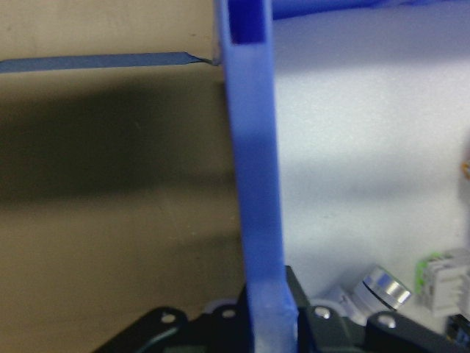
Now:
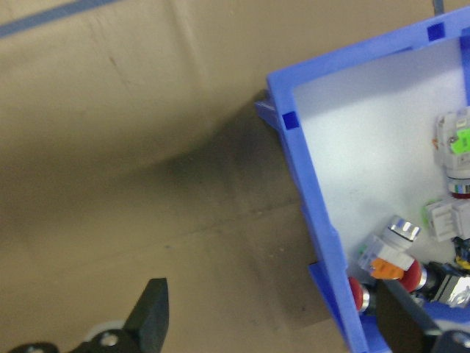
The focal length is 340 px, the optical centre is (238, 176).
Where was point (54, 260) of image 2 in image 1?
out of view
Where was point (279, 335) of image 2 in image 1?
out of view
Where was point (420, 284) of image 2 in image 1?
out of view
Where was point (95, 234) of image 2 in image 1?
out of view
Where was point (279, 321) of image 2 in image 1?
out of view
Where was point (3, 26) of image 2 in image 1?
out of view
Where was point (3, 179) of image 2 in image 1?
out of view
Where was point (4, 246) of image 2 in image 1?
out of view
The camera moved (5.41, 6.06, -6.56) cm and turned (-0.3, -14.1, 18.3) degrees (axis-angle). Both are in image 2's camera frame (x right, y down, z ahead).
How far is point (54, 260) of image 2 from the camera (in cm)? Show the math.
In image 1: out of view, so can't triangulate
Depth ≈ 34.2 cm
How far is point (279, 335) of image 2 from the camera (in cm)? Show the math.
In image 1: out of view, so can't triangulate
Depth ≈ 37.3 cm
